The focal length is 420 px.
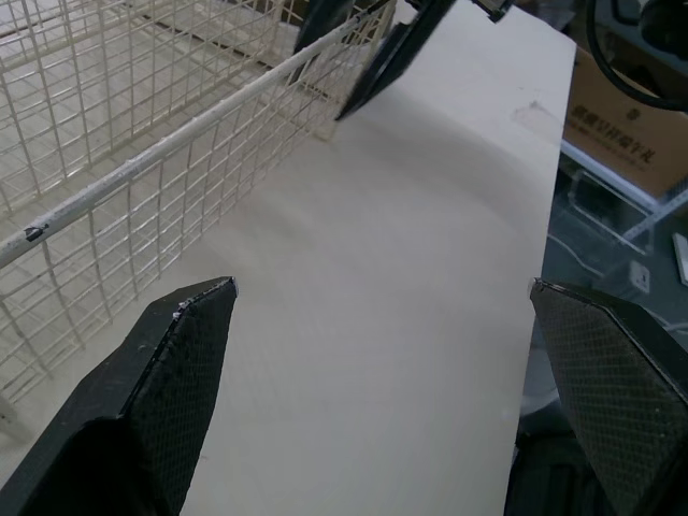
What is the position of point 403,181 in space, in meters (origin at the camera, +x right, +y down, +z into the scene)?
(0.041, -0.055, 0.306)

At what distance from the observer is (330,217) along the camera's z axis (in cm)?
26.4

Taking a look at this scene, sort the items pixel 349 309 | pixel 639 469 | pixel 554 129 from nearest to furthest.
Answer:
pixel 639 469 < pixel 349 309 < pixel 554 129

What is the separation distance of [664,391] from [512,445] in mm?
178

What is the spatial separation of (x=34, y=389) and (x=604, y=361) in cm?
19.3

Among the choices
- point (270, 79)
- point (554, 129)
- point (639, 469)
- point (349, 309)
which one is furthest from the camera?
point (554, 129)

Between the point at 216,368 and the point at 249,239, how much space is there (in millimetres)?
154

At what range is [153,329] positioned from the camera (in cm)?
7.0

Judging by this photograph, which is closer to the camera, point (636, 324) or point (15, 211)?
point (636, 324)

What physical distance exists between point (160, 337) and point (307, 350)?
14.7 centimetres

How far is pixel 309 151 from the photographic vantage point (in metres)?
0.292

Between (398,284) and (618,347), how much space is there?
0.182 metres

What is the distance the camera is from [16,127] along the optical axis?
0.224m

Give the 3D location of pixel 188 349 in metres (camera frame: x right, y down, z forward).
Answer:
(-0.027, 0.016, 0.072)

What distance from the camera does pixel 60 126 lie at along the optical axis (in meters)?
0.235

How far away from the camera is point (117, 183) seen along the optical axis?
0.377 feet

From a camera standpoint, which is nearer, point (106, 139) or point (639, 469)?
point (639, 469)

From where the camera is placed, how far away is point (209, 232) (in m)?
0.229

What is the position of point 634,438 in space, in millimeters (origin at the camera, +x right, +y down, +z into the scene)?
(45, 28, 65)

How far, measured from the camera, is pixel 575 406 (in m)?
0.081

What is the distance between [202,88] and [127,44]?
0.059 m

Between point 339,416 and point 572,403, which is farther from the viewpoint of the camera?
point 339,416

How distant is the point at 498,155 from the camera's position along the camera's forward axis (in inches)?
14.54
